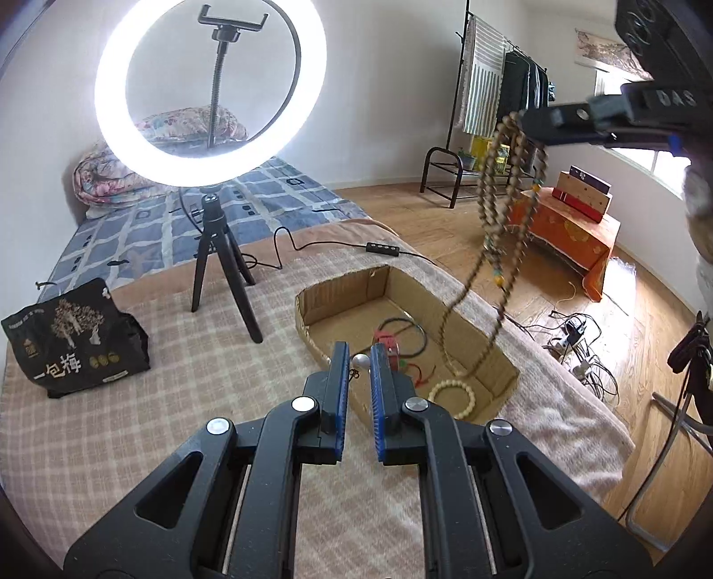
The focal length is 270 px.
Quick one: depth of the point at (357, 318), in m? Reply in plain English. -> Roughly 0.40 metres.
Need to know the nearer one: the point at (361, 46) or the point at (286, 343). Reply in plain English. -> Closer: the point at (286, 343)
Can you measure the point at (357, 318) to the point at (354, 162), in m? Reply in plain English. -> It's about 1.66 metres.
How far does the camera sit from the point at (399, 55), in m? Reply in plain English. -> Somewhere near 1.43 metres.
Say how far the point at (361, 46) is from the point at (304, 225). Answer in m. Reply in plain English. -> 1.50 metres or so.
If you measured straight from the point at (286, 343) to the point at (399, 55) with a ruler, what would you get, in m? Reply in plain English. -> It's about 2.01 metres.
How much distance separates the camera from the point at (354, 162), in m? Reply in plain English. -> Looks like 1.81 metres.
